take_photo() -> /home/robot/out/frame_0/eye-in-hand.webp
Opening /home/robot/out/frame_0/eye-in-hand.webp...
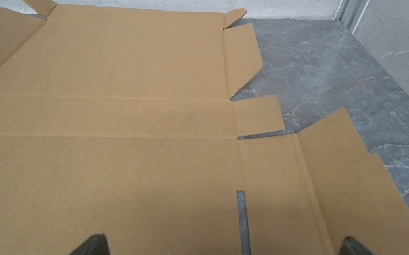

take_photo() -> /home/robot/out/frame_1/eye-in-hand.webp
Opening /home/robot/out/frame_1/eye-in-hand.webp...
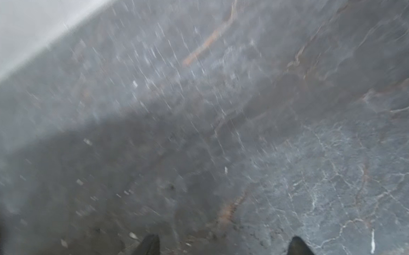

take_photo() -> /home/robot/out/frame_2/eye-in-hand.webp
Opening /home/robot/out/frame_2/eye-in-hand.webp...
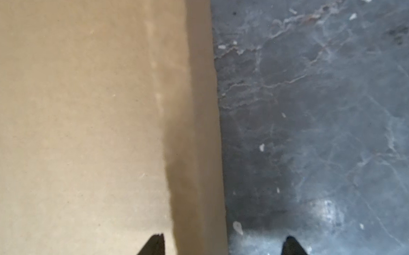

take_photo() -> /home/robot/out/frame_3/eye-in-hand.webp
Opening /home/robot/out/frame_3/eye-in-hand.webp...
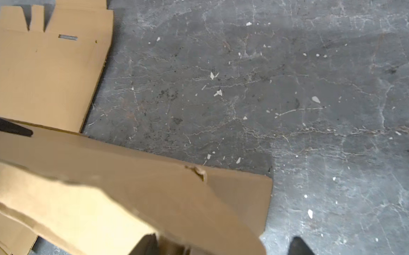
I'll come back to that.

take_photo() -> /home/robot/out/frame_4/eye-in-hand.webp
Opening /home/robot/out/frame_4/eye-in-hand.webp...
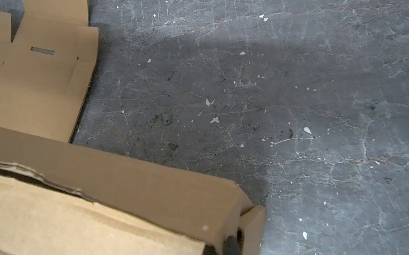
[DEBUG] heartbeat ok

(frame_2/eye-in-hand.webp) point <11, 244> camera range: 135 mm.
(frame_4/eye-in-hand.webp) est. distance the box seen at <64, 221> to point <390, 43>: 333 mm.
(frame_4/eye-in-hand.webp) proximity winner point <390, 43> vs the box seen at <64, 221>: The box seen at <64, 221>.
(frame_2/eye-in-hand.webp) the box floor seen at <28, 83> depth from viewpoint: 113 mm.
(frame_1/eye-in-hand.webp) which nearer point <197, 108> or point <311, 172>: Point <311, 172>.
